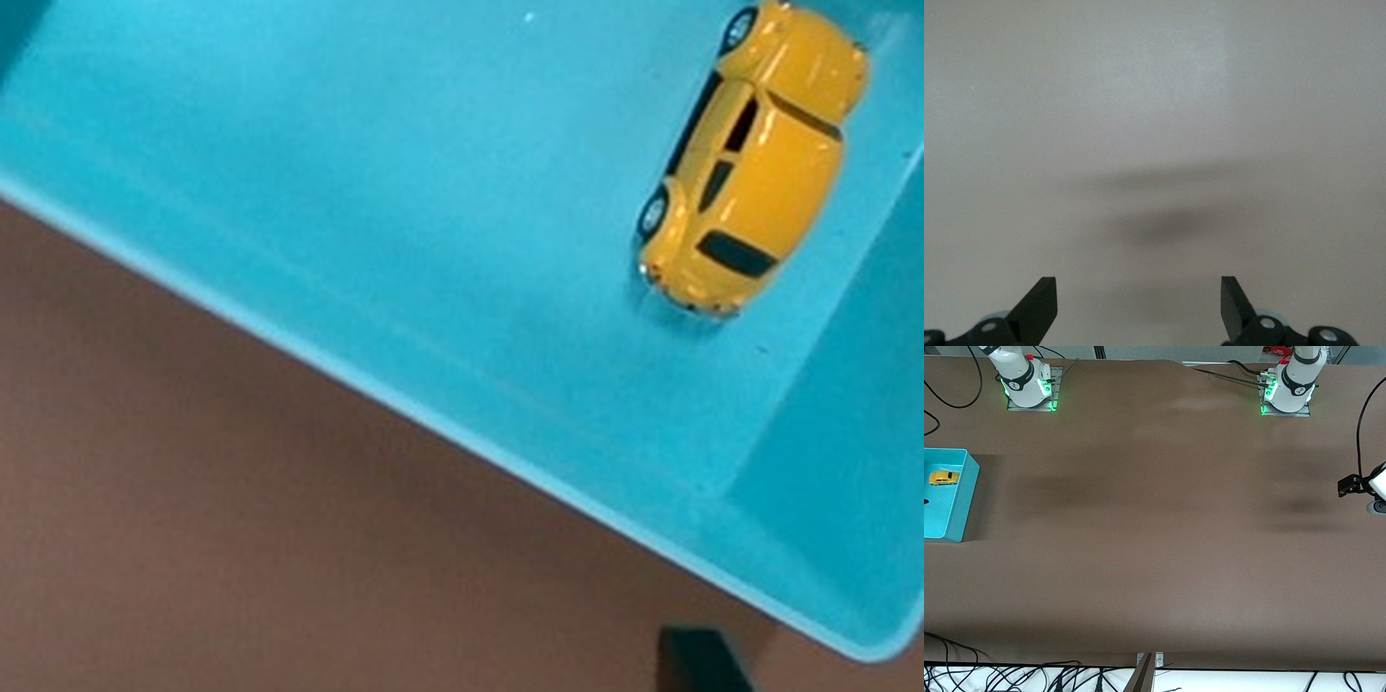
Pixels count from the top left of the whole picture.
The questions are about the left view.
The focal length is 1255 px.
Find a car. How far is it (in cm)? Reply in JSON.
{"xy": [751, 157], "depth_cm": 39.5}
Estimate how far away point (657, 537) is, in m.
0.336
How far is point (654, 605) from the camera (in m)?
0.445
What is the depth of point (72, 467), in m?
0.396
